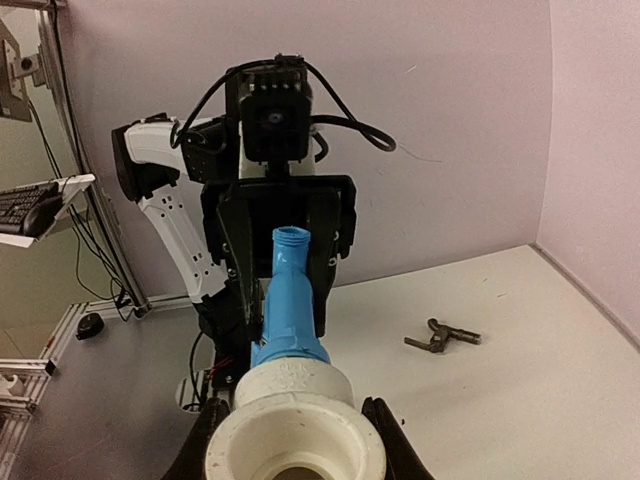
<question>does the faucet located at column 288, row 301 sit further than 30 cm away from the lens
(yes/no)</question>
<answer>no</answer>
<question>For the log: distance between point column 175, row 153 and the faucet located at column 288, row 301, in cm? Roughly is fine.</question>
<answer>30 cm</answer>
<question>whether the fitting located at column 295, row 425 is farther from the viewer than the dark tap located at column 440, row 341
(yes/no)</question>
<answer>no</answer>
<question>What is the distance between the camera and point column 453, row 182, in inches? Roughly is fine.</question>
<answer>28 in</answer>
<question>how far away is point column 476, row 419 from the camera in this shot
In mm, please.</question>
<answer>437 mm</answer>
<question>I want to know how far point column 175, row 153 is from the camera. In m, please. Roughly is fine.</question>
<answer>0.37 m</answer>
